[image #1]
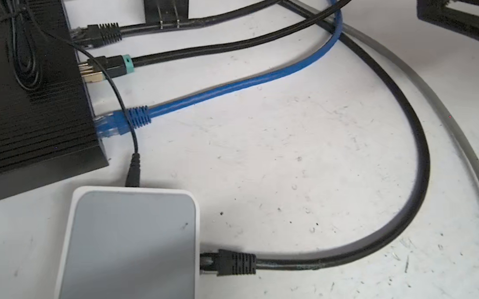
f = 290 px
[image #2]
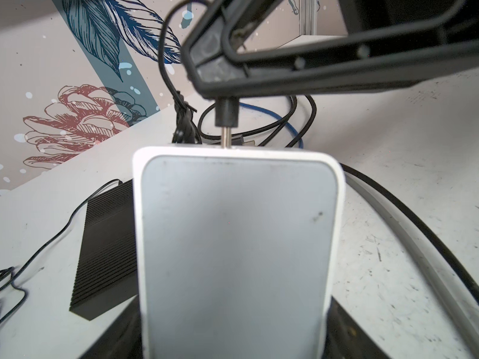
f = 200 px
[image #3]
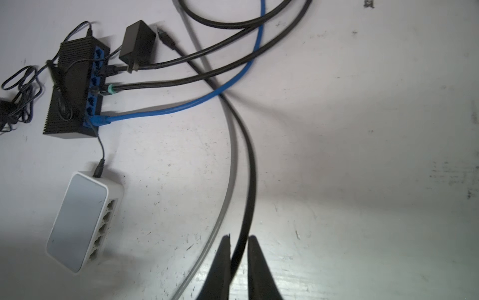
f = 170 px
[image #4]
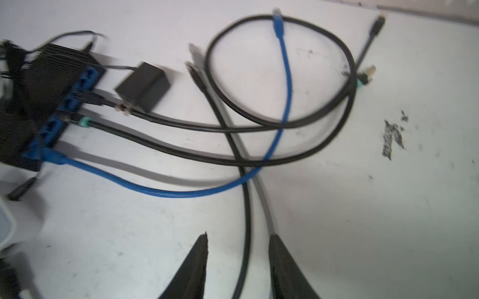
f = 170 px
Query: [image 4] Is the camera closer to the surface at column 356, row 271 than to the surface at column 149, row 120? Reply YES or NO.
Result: YES.
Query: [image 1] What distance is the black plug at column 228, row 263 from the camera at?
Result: About 0.166 m.
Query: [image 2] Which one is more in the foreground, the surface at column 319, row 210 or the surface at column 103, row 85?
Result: The surface at column 319, row 210.
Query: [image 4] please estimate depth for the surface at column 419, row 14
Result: About 0.294 m.
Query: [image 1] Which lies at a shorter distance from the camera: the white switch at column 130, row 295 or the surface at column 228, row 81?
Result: The white switch at column 130, row 295.
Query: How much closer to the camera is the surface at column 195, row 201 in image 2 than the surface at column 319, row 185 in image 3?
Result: 0.110 m.
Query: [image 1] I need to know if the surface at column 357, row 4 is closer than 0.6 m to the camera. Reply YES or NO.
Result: YES.
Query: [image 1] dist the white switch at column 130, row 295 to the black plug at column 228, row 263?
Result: About 0.054 m.
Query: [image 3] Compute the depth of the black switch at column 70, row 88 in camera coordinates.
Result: About 0.246 m.
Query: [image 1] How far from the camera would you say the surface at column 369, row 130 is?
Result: About 0.249 m.
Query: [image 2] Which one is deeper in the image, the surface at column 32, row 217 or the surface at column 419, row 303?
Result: The surface at column 32, row 217.
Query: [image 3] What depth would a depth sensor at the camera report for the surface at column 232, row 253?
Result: About 0.182 m.
